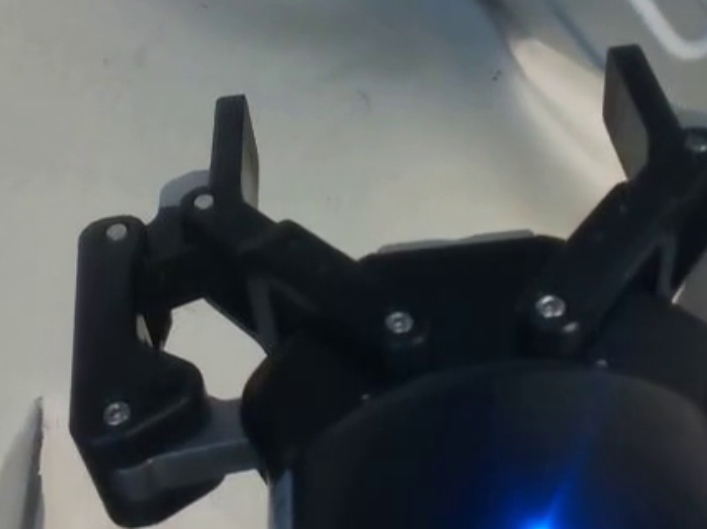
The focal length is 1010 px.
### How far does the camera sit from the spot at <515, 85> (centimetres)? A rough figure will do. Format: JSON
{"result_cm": 58}

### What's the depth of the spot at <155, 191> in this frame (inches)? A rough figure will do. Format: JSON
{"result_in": 22}

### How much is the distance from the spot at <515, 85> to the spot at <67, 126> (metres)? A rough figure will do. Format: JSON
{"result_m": 0.25}

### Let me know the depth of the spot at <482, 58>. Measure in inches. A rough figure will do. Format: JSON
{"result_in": 23}

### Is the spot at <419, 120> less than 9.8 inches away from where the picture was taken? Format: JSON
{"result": false}

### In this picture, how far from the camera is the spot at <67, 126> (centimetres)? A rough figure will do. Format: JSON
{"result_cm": 52}

